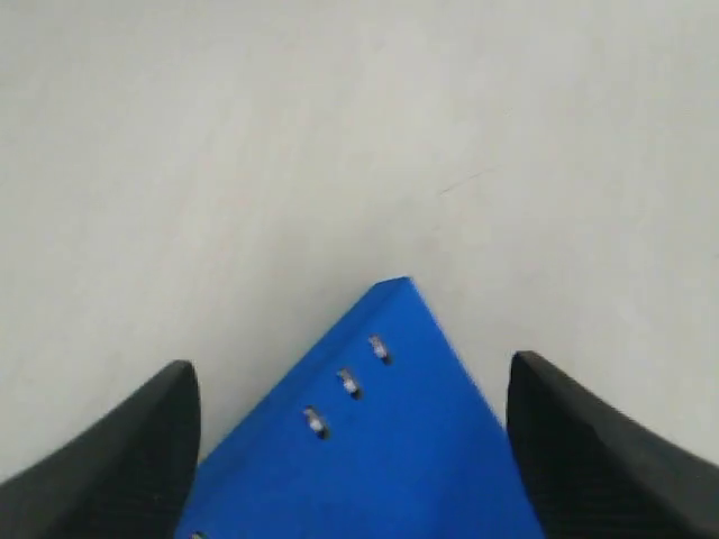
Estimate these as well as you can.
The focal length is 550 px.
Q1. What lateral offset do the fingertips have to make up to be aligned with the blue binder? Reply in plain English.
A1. Just about 0.8 cm to the right.

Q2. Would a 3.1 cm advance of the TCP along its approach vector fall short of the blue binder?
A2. Yes.

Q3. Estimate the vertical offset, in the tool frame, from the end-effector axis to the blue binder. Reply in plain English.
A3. I'd say 7.4 cm down.

